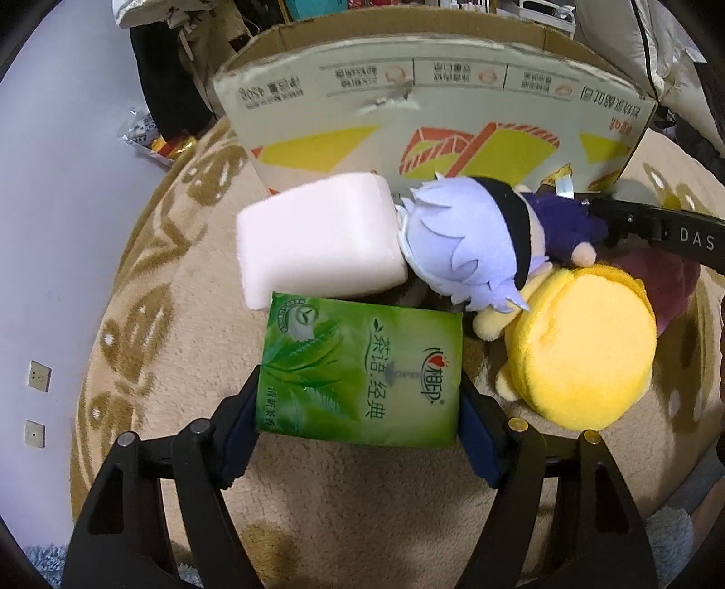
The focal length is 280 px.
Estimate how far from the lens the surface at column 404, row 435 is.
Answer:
Estimated at 85 mm.
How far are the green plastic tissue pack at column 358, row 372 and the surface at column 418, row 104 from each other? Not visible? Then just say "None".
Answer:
It comes to 112 mm.
